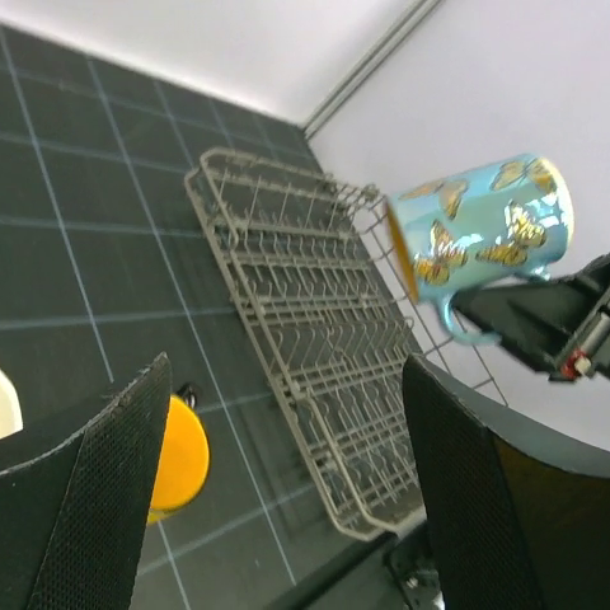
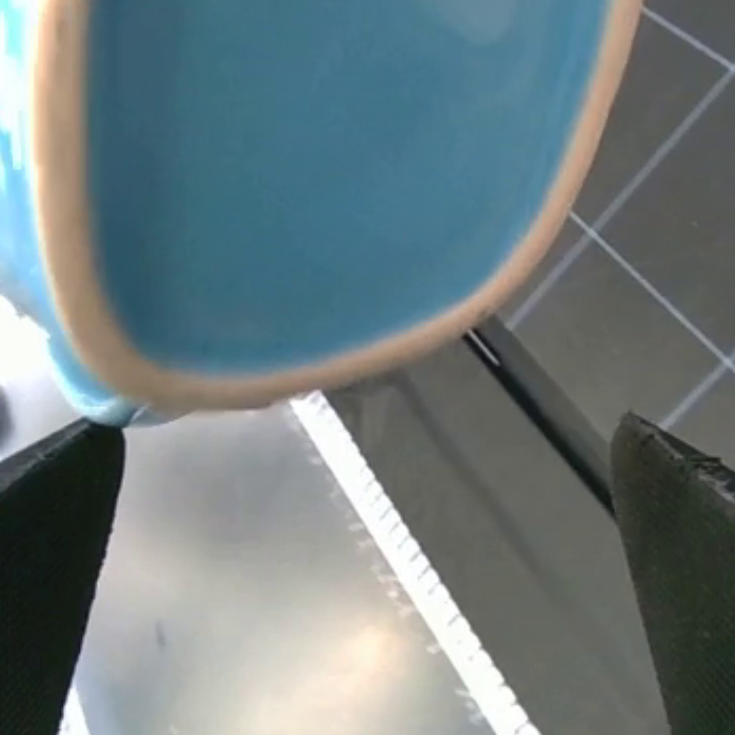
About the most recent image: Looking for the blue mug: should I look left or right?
left
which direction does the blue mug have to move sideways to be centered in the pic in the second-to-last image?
left
